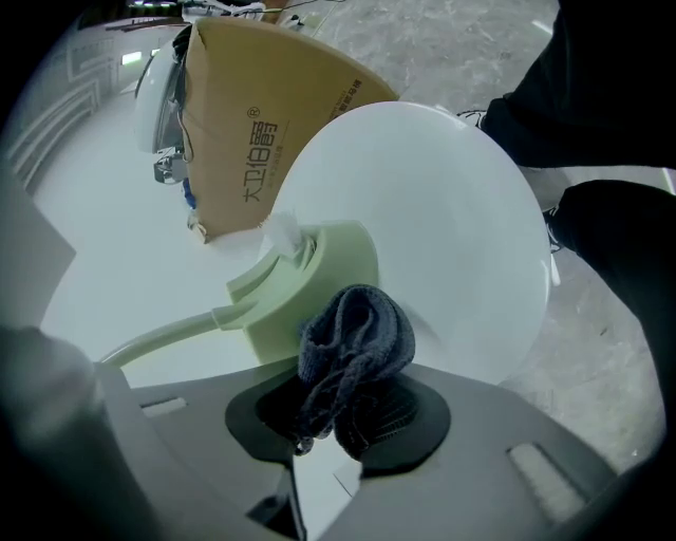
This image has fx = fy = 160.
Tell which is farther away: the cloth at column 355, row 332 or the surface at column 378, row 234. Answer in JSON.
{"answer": "surface at column 378, row 234"}
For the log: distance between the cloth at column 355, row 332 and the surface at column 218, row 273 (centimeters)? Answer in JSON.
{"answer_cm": 77.8}
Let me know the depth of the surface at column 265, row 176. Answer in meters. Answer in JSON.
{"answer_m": 0.523}
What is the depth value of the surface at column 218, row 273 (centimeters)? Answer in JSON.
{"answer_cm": 62.6}
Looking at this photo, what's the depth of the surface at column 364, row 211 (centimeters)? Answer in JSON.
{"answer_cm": 13.7}
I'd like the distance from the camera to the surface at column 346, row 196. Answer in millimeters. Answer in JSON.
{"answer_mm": 138}
